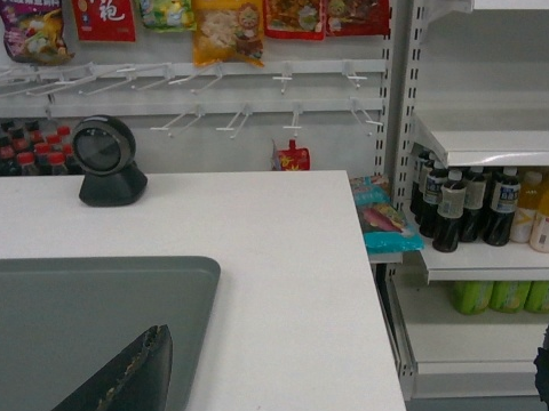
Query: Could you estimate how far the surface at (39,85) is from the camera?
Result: 120.9cm
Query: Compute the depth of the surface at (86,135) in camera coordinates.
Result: 70.3cm
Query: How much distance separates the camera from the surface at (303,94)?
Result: 119.9cm
